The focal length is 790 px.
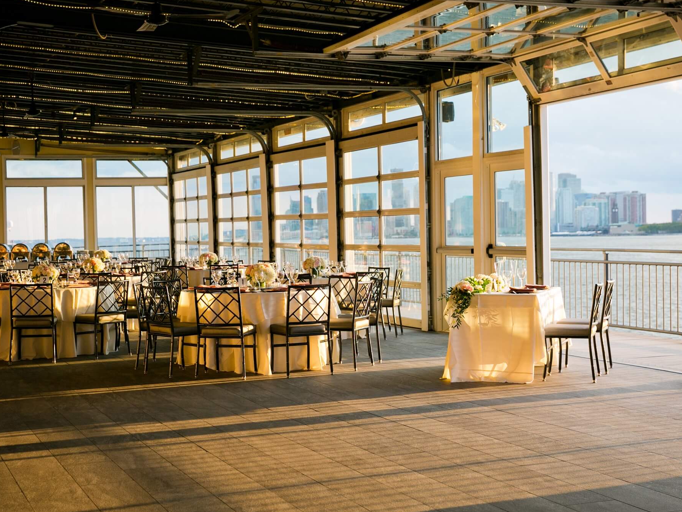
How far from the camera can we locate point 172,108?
14111 millimetres

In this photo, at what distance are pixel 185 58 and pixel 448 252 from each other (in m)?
4.61

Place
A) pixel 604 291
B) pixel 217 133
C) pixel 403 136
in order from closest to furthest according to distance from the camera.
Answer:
1. pixel 604 291
2. pixel 403 136
3. pixel 217 133

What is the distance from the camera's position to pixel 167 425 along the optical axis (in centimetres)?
619

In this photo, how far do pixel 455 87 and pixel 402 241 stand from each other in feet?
8.45

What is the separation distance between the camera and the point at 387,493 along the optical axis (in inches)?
176

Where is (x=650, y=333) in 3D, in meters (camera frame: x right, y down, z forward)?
(5.02, 1.26, 13.02)

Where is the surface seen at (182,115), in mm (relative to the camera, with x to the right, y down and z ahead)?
(-2979, -2636, 14863)

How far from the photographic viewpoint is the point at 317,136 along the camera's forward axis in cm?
1518

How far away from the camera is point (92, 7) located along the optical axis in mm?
7787

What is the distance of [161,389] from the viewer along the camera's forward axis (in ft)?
25.4

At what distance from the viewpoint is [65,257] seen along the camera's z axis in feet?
60.9

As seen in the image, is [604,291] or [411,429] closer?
[411,429]

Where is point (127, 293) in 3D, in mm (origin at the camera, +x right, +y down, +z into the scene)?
(-3097, 544, 11418)

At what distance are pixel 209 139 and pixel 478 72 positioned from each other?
10.3 m

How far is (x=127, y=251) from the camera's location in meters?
23.2

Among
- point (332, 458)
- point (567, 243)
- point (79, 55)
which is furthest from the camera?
point (567, 243)

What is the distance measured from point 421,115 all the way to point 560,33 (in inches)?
148

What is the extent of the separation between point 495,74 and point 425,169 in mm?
1780

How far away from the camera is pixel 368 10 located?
27.3ft

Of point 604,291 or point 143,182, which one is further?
point 143,182

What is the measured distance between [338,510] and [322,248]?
1101 centimetres

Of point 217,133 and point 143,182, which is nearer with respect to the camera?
point 217,133
